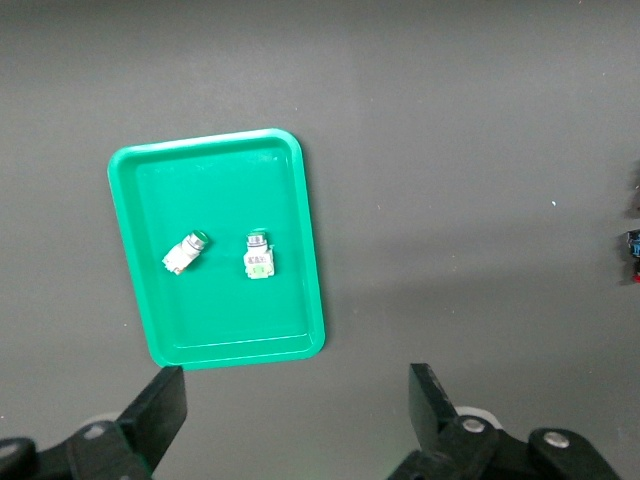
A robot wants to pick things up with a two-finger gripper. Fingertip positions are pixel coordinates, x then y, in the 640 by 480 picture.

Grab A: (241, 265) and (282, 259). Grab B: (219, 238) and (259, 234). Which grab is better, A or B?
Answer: A

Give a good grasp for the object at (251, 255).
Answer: [[239, 255], [280, 250]]

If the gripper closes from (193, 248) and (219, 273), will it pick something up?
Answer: No

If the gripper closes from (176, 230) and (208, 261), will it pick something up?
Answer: Yes

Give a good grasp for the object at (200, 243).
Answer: [[176, 237], [203, 261]]

